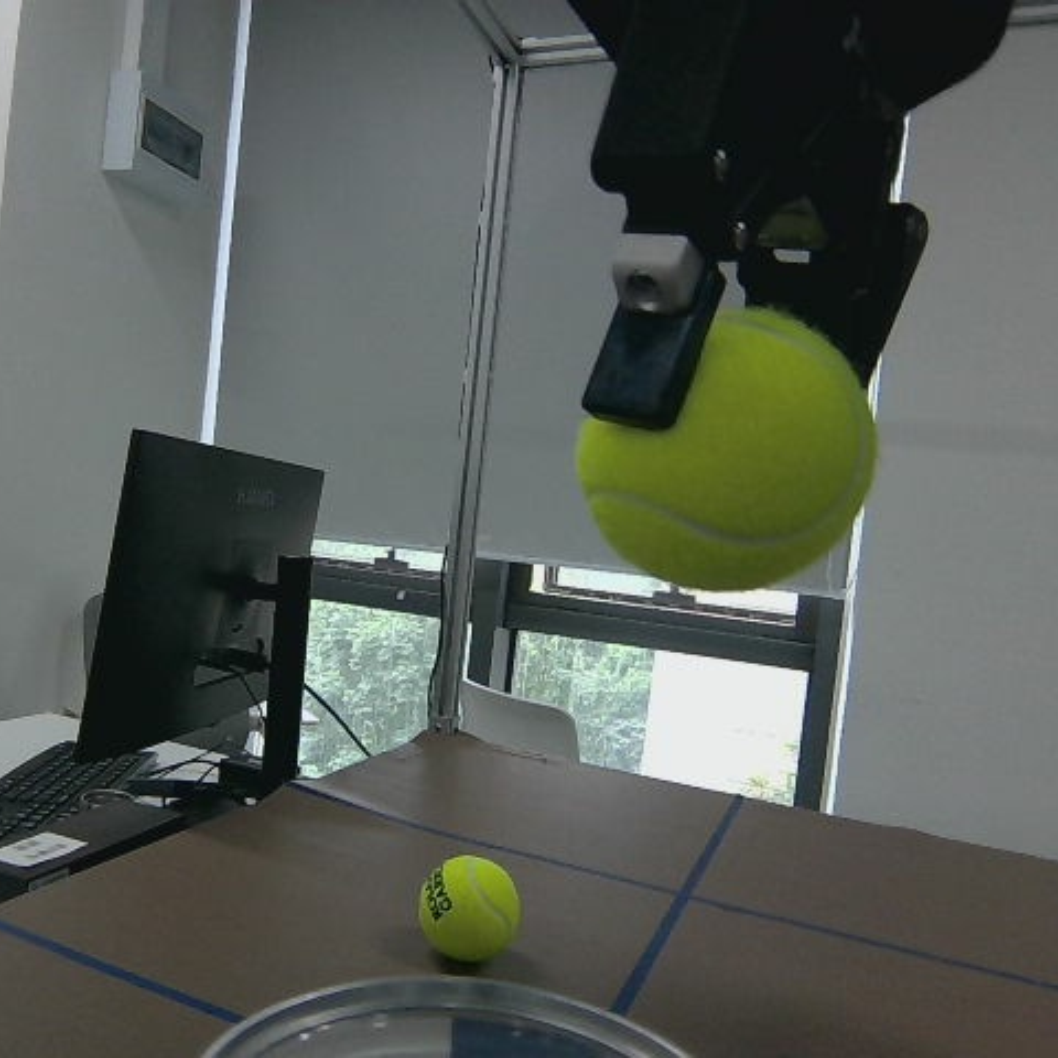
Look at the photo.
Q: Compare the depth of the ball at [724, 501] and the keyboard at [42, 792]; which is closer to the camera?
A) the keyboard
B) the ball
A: B) the ball
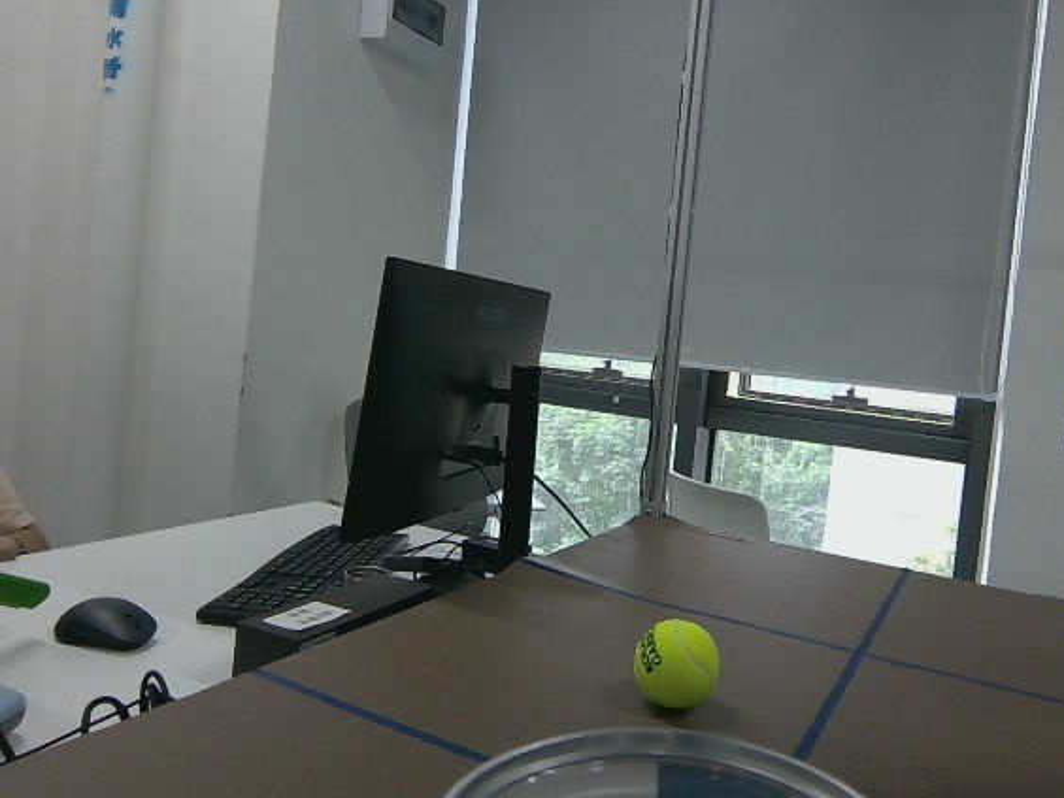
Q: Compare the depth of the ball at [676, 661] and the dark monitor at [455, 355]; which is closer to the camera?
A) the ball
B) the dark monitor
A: A) the ball
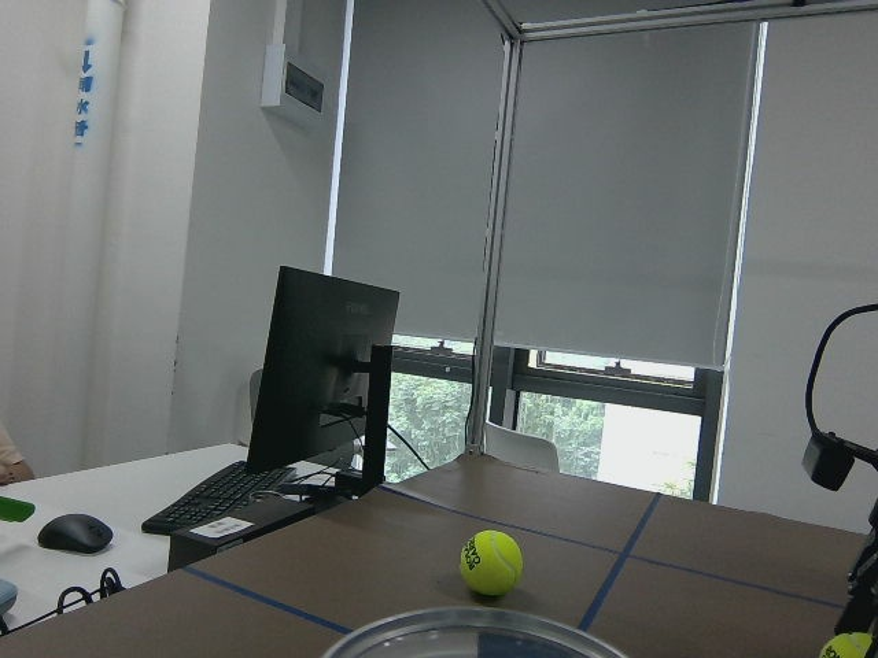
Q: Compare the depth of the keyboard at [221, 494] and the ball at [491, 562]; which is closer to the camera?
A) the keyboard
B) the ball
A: B) the ball
